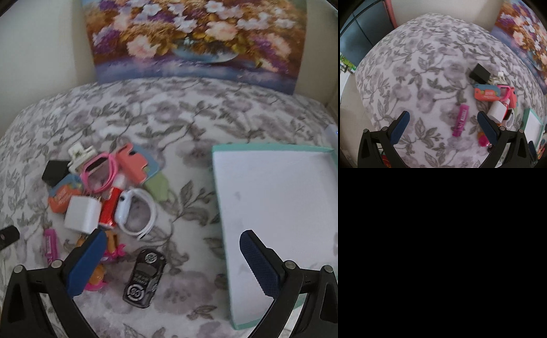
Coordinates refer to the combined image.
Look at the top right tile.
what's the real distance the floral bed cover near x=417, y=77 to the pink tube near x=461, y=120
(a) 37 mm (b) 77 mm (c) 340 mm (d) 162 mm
d
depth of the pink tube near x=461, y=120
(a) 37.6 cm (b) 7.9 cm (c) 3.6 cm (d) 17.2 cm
d
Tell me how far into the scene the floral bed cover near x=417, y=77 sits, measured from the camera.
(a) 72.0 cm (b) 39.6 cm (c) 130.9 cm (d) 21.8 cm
d
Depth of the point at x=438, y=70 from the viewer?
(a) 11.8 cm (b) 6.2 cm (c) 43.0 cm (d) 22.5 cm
d
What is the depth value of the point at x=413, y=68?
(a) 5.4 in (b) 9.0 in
b
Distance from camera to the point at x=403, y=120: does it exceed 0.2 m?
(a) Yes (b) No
b
